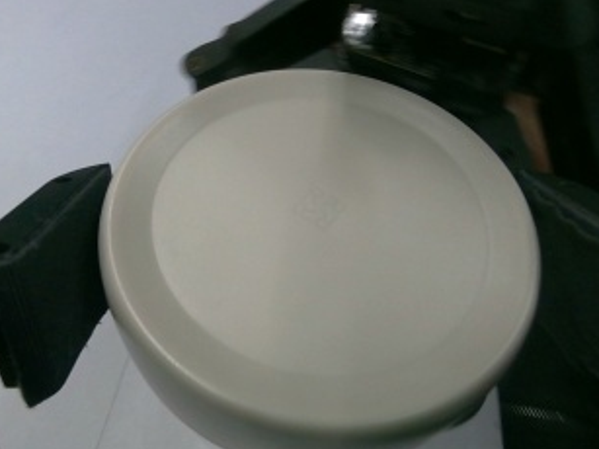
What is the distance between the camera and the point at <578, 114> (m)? Roughly 0.112m from the viewpoint.
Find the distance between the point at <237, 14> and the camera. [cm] Estimated at 40.7cm.
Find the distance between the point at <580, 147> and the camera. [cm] I'd estimate 11.4cm.
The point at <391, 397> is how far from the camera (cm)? It's roughly 6.4cm from the lens.
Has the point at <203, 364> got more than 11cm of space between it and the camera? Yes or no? No
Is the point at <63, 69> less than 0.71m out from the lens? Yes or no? Yes
